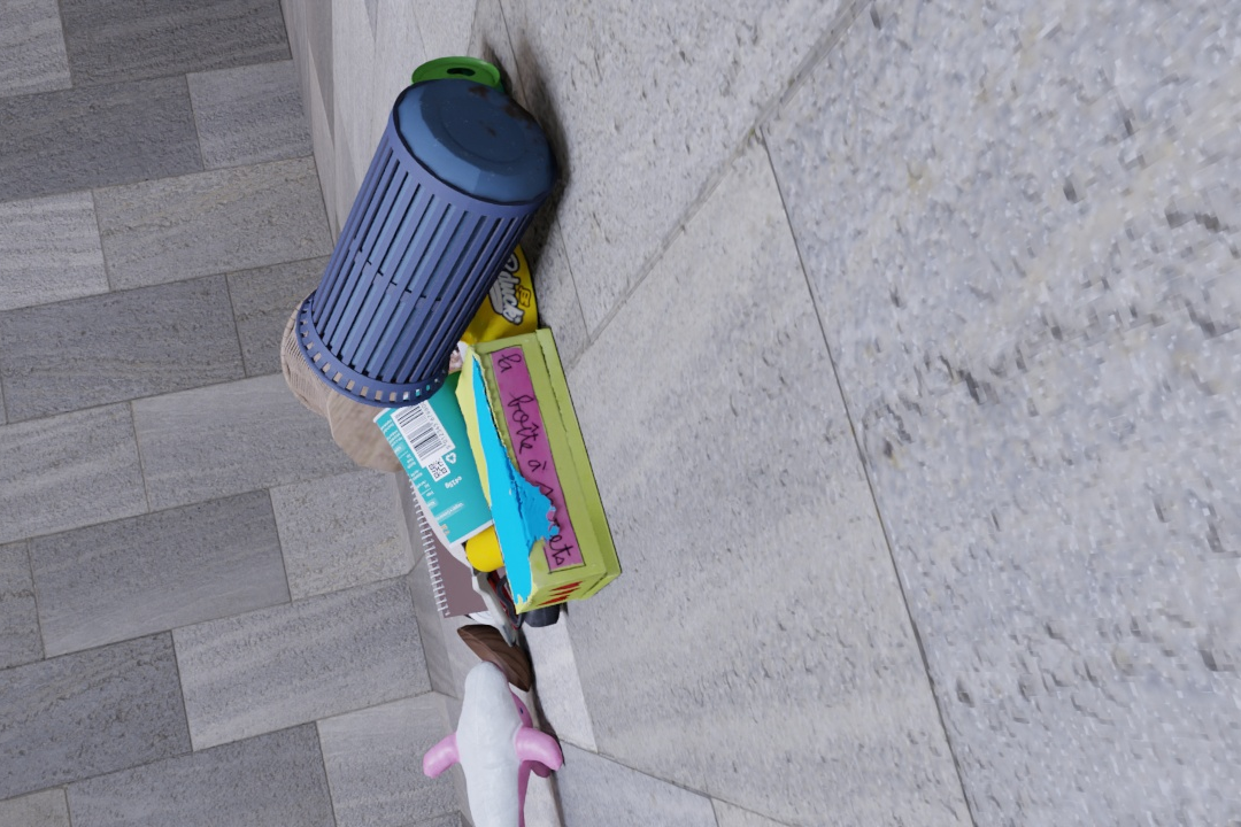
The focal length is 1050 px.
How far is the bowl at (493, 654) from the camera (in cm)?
133.6
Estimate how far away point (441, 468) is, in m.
0.971
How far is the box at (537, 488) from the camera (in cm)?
90.8
